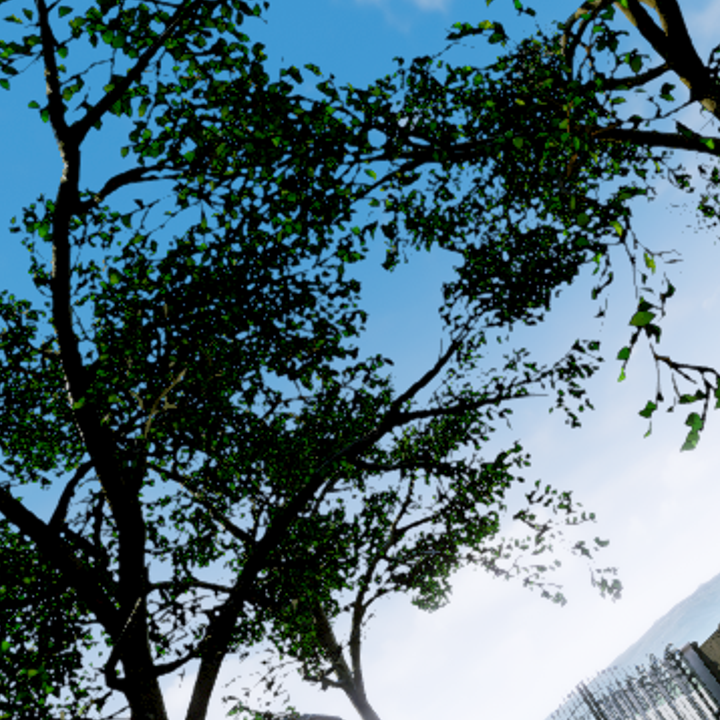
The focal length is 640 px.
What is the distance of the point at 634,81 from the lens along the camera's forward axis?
1150 centimetres

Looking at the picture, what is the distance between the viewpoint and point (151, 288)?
5416 millimetres

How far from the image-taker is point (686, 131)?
5556 mm

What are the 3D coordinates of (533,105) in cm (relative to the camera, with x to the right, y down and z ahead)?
(163, -240, 560)

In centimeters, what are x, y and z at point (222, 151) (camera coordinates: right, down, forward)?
(-109, -175, 541)

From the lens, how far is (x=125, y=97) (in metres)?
7.86

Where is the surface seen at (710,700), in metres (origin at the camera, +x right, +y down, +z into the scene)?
(12.15, 11.58, 21.70)

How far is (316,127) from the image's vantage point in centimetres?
533

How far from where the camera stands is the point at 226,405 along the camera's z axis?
5.98 m

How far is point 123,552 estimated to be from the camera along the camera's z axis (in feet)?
24.6

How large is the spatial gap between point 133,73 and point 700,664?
79.2 ft

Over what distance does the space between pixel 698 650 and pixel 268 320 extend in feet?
68.0

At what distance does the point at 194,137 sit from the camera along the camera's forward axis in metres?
6.20

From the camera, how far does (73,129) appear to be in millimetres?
5801
